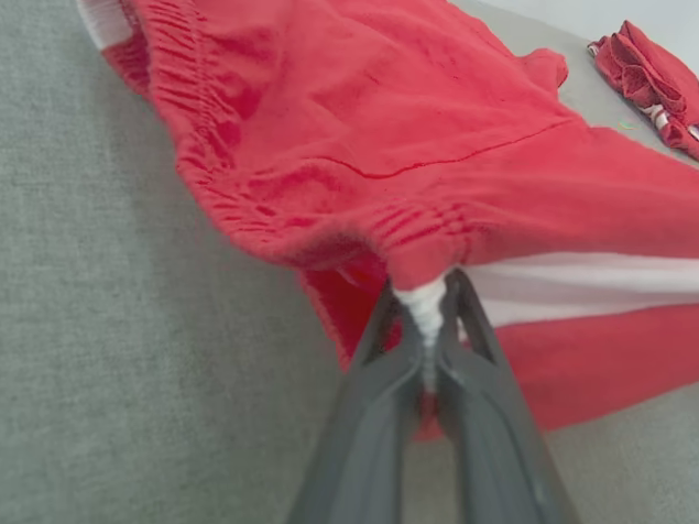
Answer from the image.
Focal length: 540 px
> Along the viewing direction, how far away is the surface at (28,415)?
120 mm
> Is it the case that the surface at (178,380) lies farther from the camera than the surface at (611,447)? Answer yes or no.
no
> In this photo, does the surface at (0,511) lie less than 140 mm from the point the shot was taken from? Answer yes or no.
yes
